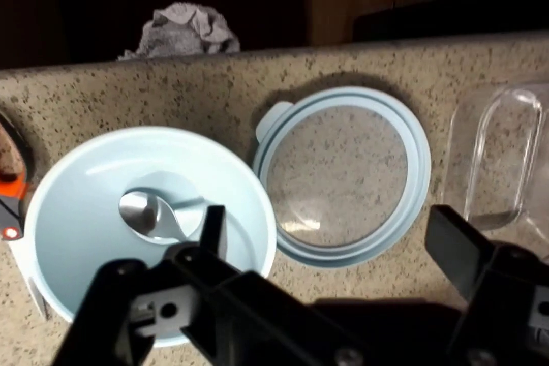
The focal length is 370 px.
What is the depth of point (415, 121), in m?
0.361
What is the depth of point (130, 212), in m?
0.339
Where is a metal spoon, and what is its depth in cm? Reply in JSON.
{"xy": [145, 210], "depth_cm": 33.6}
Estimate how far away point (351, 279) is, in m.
0.426
